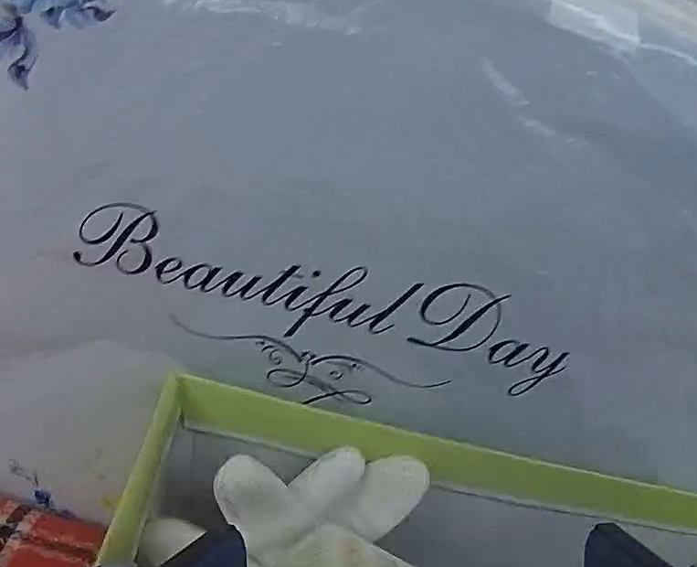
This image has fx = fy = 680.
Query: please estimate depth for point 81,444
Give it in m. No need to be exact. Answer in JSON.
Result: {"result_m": 0.26}
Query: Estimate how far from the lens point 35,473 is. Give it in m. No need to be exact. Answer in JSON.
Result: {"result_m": 0.27}
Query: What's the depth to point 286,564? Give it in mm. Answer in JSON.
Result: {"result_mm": 193}
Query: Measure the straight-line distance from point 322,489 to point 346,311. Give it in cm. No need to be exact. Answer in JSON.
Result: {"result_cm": 6}
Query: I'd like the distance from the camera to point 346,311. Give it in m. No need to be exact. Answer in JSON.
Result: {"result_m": 0.22}
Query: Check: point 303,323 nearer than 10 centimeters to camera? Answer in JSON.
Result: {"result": false}
